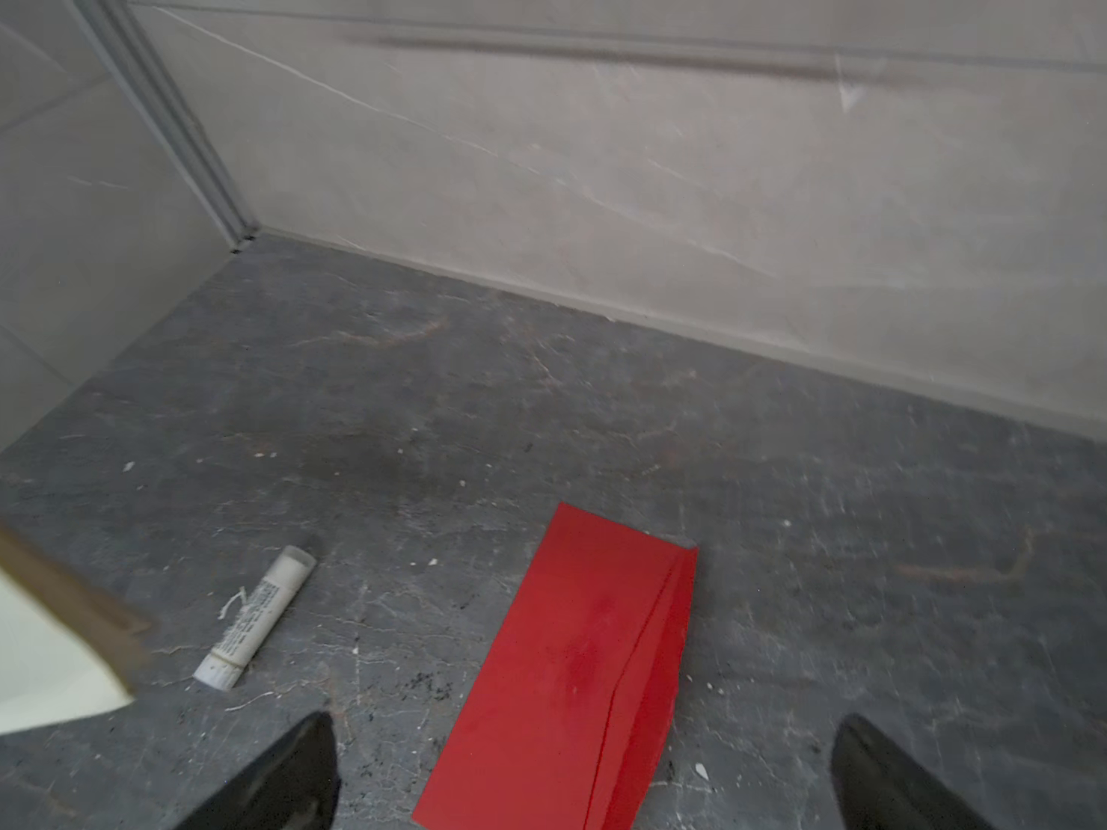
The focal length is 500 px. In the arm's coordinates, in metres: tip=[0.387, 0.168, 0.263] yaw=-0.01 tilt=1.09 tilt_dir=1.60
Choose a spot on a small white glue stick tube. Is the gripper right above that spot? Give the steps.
Small white glue stick tube: at (257, 618)
Going straight down, the gripper lands at: (613, 802)
Error right in the picture ≈ -0.252 m
Error up in the picture ≈ 0.107 m
Picture right, in the arm's axes = (cos(yaw), sin(yaw)) = (cos(-0.01), sin(-0.01)) = (1.000, -0.010)
Picture up, in the arm's axes = (-sin(yaw), cos(yaw)) = (0.010, 1.000)
Move = error right × picture right + error up × picture up = -0.252 × (1.000, -0.010) + 0.107 × (0.010, 1.000) = (-0.251, 0.110) m
Target = tip + move = (0.387, 0.168) + (-0.251, 0.110) = (0.136, 0.278) m
Distance to move = √((-0.251)² + 0.110²) = 0.274 m
Lined up (within 0.02 m)? 0.274 ≥ 0.02, so no
